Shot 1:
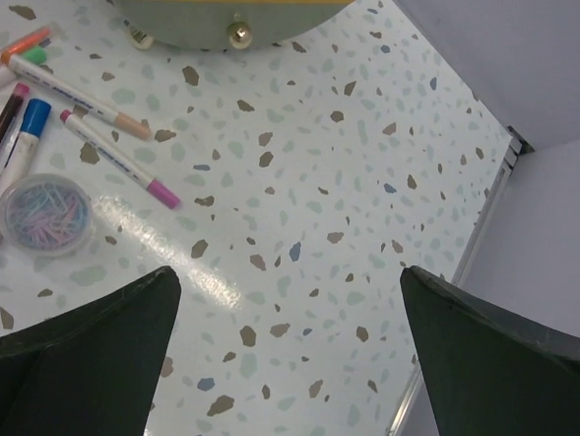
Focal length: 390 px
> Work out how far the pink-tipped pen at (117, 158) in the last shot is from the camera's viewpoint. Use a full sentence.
The camera sees the pink-tipped pen at (117, 158) in the last shot at a depth of 0.343 metres.
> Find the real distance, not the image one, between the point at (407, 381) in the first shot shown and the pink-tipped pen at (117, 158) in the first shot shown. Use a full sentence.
A string stretched from the point at (407, 381) in the first shot shown to the pink-tipped pen at (117, 158) in the first shot shown would measure 0.398 metres.
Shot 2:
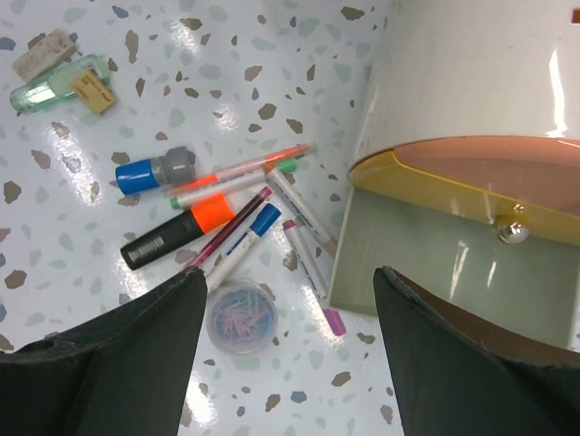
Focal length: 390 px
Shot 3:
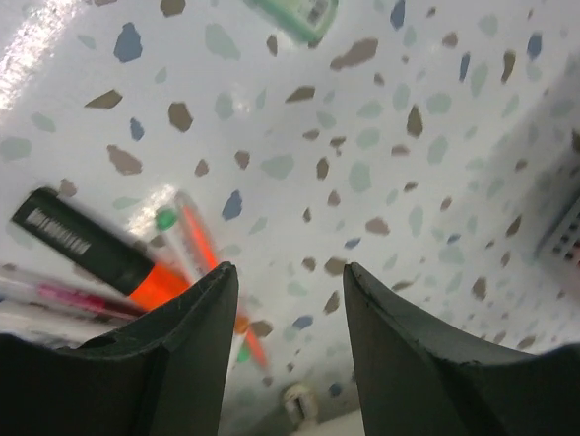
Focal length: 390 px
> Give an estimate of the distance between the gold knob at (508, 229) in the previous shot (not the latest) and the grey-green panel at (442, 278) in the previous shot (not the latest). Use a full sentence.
From the gold knob at (508, 229) in the previous shot (not the latest) to the grey-green panel at (442, 278) in the previous shot (not the latest) it is 0.152 metres.
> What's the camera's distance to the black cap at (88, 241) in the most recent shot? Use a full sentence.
Seen from the camera, the black cap at (88, 241) in the most recent shot lies at a depth of 0.210 metres.
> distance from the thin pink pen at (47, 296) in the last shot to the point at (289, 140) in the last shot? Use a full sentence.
Taking depth into account, the thin pink pen at (47, 296) in the last shot and the point at (289, 140) in the last shot are 0.170 metres apart.
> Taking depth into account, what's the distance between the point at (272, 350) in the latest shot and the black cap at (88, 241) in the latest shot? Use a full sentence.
The direct distance between the point at (272, 350) in the latest shot and the black cap at (88, 241) in the latest shot works out to 0.153 metres.
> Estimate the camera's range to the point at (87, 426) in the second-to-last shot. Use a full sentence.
Looking through the camera, the point at (87, 426) in the second-to-last shot is about 0.066 metres away.
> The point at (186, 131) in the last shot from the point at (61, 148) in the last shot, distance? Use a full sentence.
The Euclidean distance from the point at (186, 131) in the last shot to the point at (61, 148) in the last shot measures 0.065 metres.
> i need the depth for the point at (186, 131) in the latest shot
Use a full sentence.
The camera's distance to the point at (186, 131) in the latest shot comes out to 0.217 metres.
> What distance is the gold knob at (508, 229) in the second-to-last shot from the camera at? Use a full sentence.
The distance between the lens and the gold knob at (508, 229) in the second-to-last shot is 0.263 metres.
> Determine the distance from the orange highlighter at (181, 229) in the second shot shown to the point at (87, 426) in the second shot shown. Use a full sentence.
The orange highlighter at (181, 229) in the second shot shown and the point at (87, 426) in the second shot shown are 0.291 metres apart.
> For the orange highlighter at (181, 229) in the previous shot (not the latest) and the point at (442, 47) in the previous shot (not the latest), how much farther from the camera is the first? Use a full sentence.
Along the optical axis, the orange highlighter at (181, 229) in the previous shot (not the latest) is offset behind the point at (442, 47) in the previous shot (not the latest) by 0.150 metres.
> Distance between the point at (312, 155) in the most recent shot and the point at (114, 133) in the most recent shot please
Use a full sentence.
A string stretched from the point at (312, 155) in the most recent shot to the point at (114, 133) in the most recent shot would measure 0.113 metres.
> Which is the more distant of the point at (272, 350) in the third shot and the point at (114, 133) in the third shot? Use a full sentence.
Between the point at (272, 350) in the third shot and the point at (114, 133) in the third shot, the more distant from the lens is the point at (272, 350) in the third shot.
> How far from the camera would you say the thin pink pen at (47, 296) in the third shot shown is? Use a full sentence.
The thin pink pen at (47, 296) in the third shot shown lies at roughly 0.227 metres from the camera.
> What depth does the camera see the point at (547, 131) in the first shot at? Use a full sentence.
The point at (547, 131) in the first shot appears at a camera distance of 0.609 metres.
